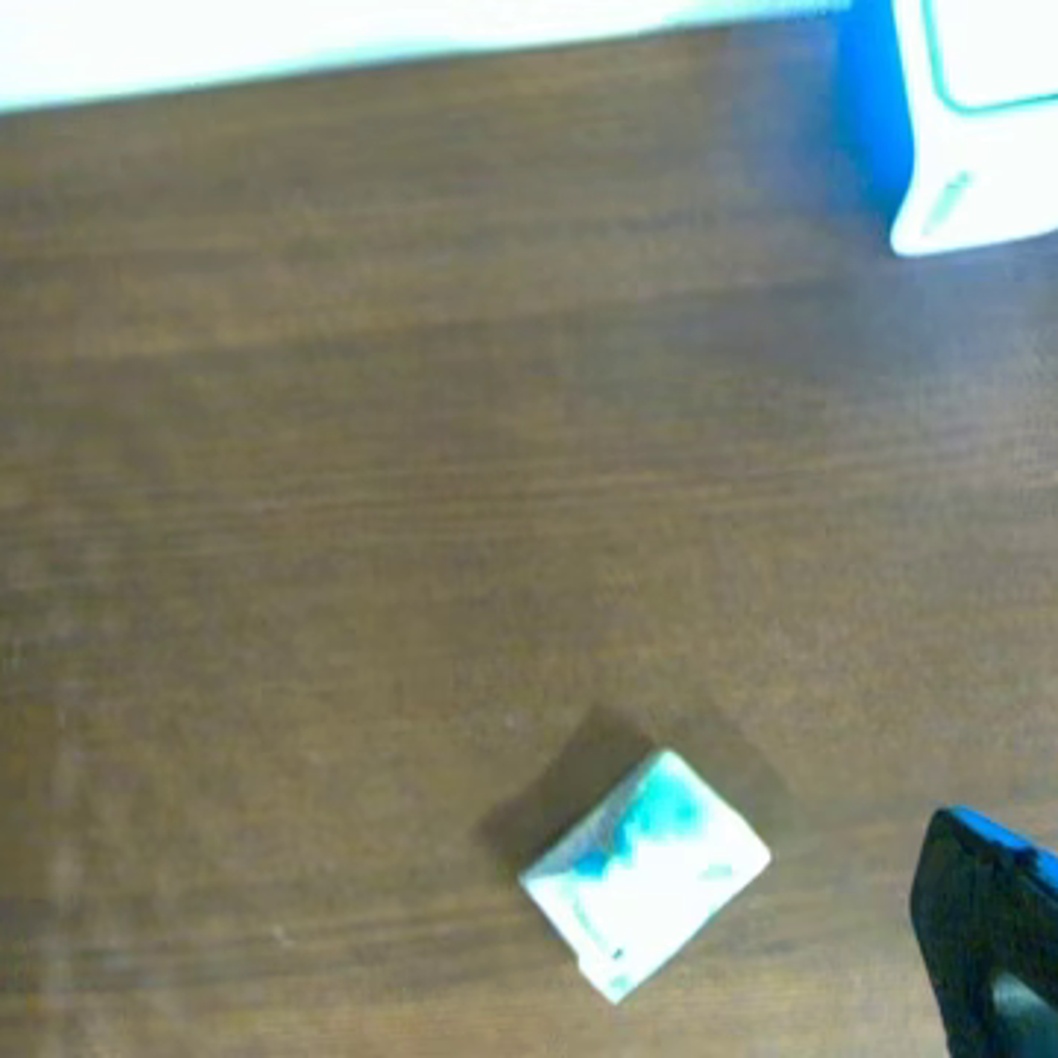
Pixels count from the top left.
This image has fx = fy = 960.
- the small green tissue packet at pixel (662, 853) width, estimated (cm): 7.3
